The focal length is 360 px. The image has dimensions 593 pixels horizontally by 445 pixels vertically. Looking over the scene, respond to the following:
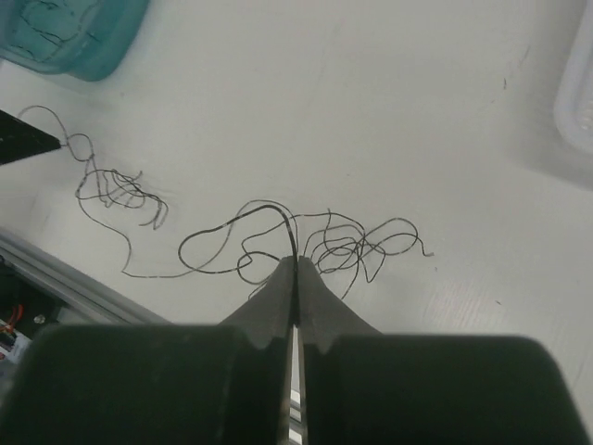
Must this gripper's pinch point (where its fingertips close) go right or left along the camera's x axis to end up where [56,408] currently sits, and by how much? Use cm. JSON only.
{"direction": "left", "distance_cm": 1.8}

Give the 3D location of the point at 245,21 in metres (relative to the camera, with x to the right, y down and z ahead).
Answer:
(-0.077, -0.294, 0.519)

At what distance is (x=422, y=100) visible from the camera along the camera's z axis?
1.422ft

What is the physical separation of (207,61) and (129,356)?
0.567 m

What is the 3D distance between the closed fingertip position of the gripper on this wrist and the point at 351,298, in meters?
0.286

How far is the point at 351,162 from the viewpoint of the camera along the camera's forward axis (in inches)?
17.51

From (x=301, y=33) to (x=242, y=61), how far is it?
0.298ft

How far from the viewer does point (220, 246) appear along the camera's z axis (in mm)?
475

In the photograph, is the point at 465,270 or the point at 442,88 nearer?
the point at 465,270

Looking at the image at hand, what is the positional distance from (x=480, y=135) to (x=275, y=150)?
0.246 m

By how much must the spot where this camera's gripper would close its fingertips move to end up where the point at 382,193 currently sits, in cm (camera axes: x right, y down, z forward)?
(10.1, -5.5, 27.9)

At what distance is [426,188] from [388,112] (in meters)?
0.106

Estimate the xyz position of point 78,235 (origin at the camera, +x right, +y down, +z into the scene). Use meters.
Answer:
(-0.332, 0.017, 0.539)

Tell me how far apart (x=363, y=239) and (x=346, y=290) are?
0.063 meters

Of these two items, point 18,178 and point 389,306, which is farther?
point 18,178

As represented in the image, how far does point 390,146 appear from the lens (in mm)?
435

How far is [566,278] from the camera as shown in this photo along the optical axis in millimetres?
367

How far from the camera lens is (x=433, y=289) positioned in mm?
398

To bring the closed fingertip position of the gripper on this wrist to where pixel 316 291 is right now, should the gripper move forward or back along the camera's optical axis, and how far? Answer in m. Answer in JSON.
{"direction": "back", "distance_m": 0.043}

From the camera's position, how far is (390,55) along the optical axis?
45.3cm

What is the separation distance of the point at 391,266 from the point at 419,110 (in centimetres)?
19.0

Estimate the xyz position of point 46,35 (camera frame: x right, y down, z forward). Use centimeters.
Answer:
(-43.8, -32.9, 62.2)

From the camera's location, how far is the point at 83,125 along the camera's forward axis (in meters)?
0.569

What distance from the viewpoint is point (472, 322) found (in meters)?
0.383

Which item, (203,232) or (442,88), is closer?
(442,88)

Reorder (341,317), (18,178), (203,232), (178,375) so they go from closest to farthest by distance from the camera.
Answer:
(178,375) → (341,317) → (203,232) → (18,178)

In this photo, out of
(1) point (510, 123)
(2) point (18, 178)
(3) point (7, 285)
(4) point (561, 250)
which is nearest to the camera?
(4) point (561, 250)
